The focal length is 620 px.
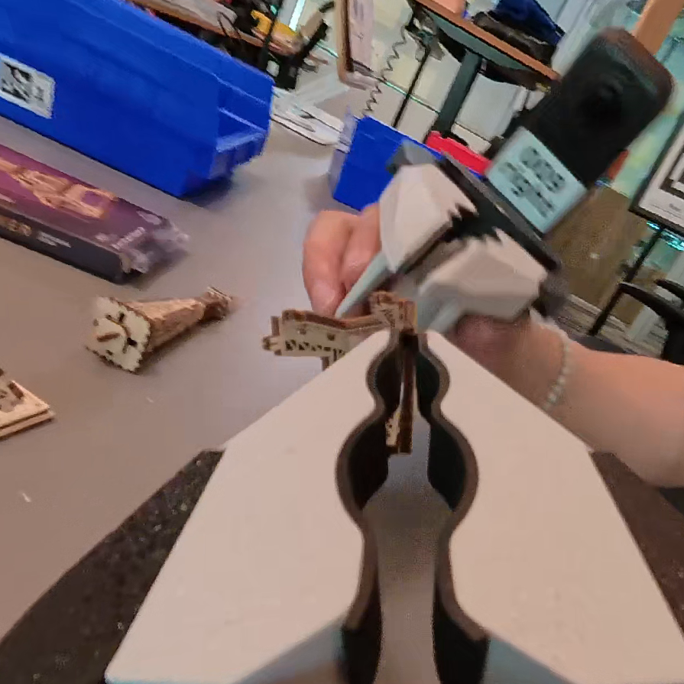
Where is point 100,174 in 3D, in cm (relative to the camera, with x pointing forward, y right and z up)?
(51.1, -17.9, 12.3)

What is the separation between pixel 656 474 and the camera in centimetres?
41.4

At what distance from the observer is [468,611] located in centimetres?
6.8

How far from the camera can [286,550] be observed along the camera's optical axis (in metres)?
0.08

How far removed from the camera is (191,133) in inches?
20.19

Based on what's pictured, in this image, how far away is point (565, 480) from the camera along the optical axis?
0.286 feet

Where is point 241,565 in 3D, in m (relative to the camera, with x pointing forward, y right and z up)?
(0.077, -0.012, -0.029)

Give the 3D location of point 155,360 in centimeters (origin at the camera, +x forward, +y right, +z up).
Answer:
(30.7, -8.6, -1.1)

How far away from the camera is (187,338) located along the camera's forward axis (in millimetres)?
340

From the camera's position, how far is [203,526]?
0.275ft

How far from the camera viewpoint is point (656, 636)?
6.2 centimetres

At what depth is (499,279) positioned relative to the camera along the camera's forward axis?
183 mm
